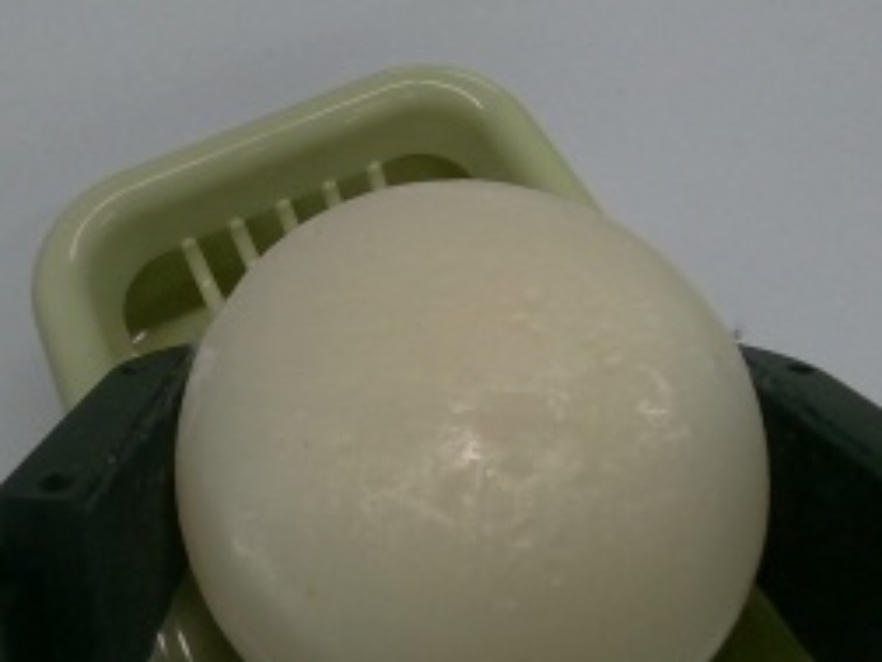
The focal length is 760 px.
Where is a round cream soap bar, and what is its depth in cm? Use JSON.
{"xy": [474, 481], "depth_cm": 6.6}
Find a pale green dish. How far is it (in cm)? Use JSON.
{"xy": [152, 243], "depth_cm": 12.4}
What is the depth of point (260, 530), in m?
0.066
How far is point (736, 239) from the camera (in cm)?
15.4
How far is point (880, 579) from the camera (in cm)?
6.9
